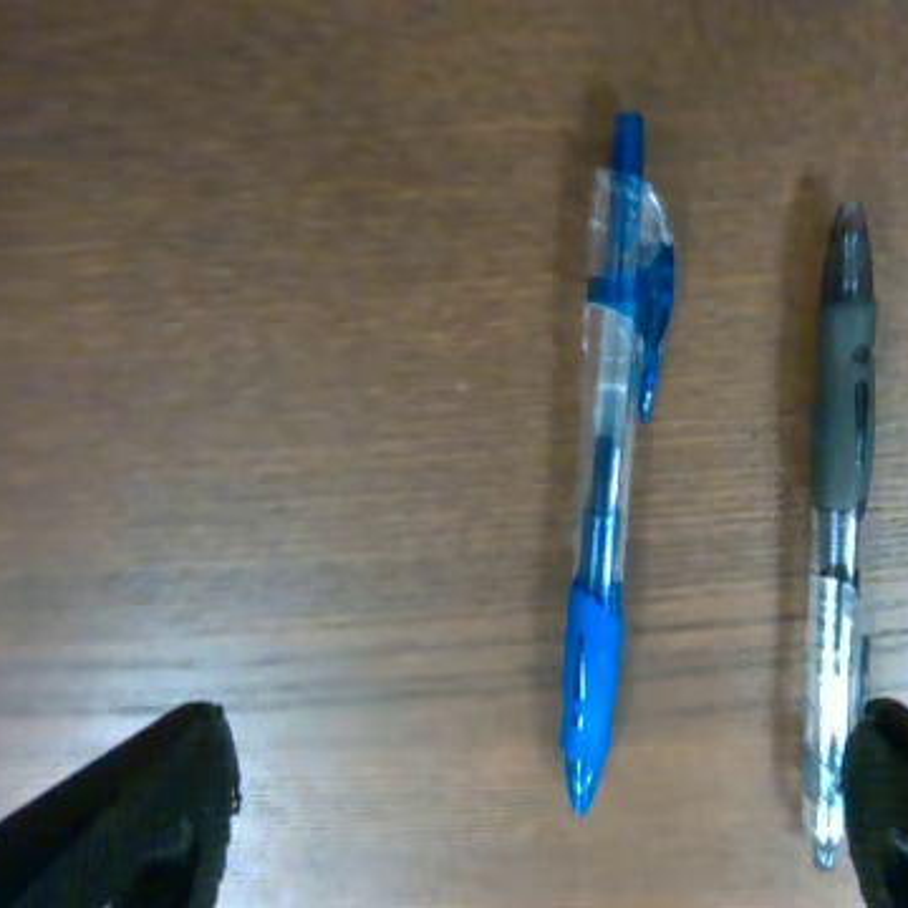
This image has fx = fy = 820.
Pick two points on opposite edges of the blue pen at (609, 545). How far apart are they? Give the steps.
True size ≈ 14.7 cm
Edges: (589, 811), (642, 120)
Apparent size = √((642 - 589)² + (811 - 120)²) = 693 px
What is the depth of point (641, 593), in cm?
17.5
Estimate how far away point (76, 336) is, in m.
0.162
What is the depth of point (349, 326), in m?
0.161
